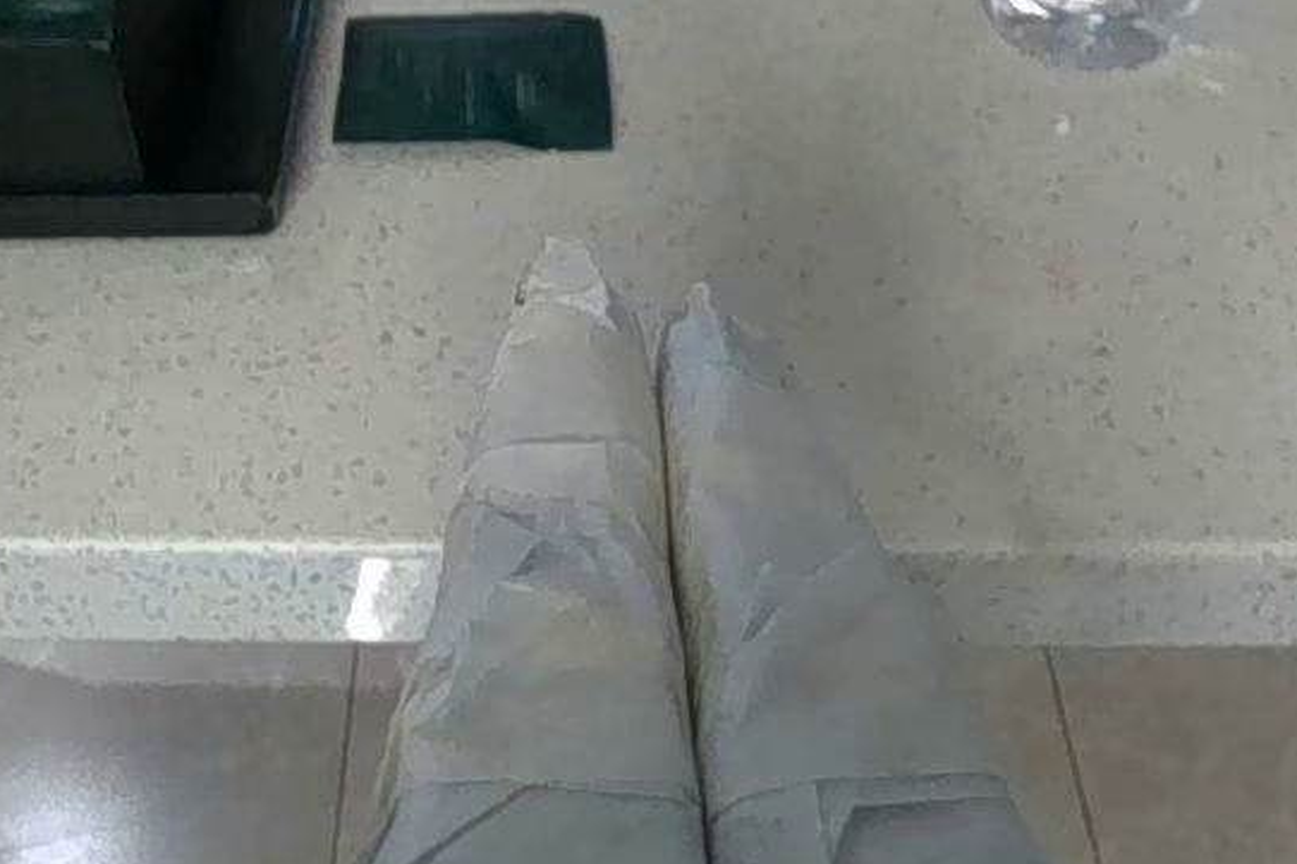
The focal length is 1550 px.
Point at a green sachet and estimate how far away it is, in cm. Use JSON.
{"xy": [475, 80], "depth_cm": 45.8}
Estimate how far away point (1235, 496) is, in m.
0.357
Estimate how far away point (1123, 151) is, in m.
0.436
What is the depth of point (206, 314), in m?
0.395
